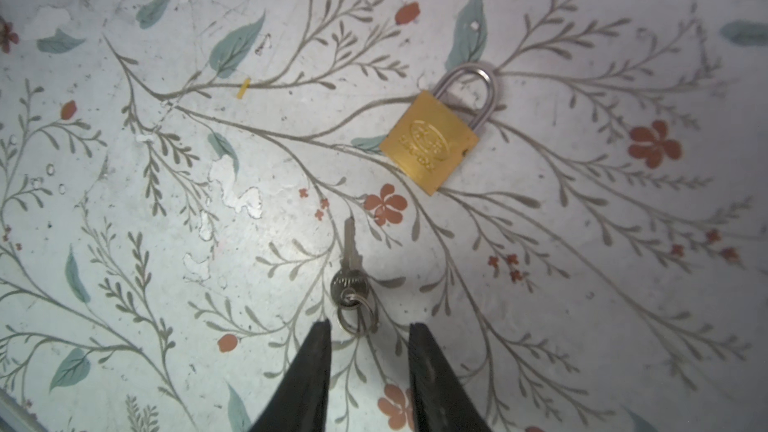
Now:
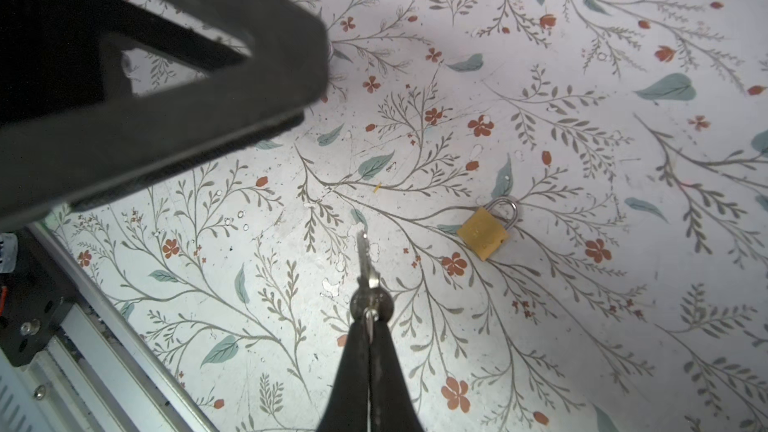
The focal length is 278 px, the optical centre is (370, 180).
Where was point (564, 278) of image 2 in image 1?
[584, 206]
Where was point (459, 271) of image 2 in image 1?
[395, 216]
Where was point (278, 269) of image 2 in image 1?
[119, 248]
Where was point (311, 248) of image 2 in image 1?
[159, 209]
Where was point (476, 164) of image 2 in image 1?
[415, 8]
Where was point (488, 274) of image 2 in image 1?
[444, 215]
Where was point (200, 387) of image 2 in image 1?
[55, 418]
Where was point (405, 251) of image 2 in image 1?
[303, 193]
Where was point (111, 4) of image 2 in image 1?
moved
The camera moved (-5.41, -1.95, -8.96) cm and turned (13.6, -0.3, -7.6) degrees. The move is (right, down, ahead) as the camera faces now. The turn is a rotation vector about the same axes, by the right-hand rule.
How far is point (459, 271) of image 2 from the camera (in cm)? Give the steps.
Match in image 1: (395, 216)
Lens distortion: small
With the camera's turn undone = (395, 216) rotated by (-13.6, 0.3, 7.6) degrees = (388, 290)
Disparity in x = 388 − 459 = -71 px
Pixels from centre = 388 − 370 = 18 px
Depth = (focal length × move right − pixels from centre × move ahead) / disparity = (278 × (-5.41) − 18 × (-8.96)) / (-71) = (-1503.98 − (-161.28)) / (-71) = -1342.7 / (-71) = 18.9 cm
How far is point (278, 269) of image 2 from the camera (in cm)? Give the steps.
Match in image 1: (119, 248)
Lens distortion: small
With the camera's turn undone = (119, 248) rotated by (-13.6, 0.3, 7.6) degrees = (91, 285)
Disparity in x = 91 − 278 = -187 px
Pixels from centre = 91 − 370 = -279 px
Depth = (focal length × move right − pixels from centre × move ahead) / disparity = (278 × (-5.41) − (-279) × (-8.96)) / (-187) = (-1503.98 − 2499.84) / (-187) = -4003.82 / (-187) = 21.4 cm
